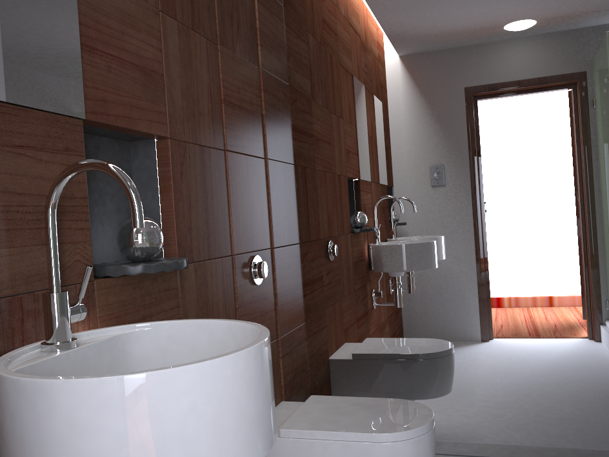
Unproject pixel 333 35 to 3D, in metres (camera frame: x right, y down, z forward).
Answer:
(0.11, -0.75, 2.23)

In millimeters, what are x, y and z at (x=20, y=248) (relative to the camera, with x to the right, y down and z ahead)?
(-475, 34, 955)

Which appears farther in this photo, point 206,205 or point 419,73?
point 419,73

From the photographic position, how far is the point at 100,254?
133 cm

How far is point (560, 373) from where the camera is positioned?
2.02 meters

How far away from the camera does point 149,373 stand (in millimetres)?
715

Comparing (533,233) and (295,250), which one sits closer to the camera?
(533,233)

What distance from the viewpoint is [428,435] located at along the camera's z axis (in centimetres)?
165

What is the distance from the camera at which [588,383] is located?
1995mm

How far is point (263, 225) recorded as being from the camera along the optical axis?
1.96 meters

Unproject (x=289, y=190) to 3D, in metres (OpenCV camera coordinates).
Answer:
(-0.06, -0.15, 2.22)

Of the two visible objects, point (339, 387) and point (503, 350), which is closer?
point (503, 350)

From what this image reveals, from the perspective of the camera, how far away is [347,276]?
88.6 inches

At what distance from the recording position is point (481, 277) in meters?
2.09

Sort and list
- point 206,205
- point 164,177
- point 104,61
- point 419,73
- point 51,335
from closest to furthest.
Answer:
1. point 51,335
2. point 104,61
3. point 164,177
4. point 206,205
5. point 419,73

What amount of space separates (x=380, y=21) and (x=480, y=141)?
0.60 meters

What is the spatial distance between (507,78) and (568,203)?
488mm

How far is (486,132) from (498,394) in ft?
3.11

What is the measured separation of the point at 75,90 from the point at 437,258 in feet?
4.76

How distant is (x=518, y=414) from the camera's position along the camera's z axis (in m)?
2.07

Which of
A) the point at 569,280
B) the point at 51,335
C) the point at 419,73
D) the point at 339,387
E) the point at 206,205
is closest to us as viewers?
the point at 51,335

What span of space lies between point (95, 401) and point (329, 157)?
65.7 inches

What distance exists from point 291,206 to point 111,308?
114 cm
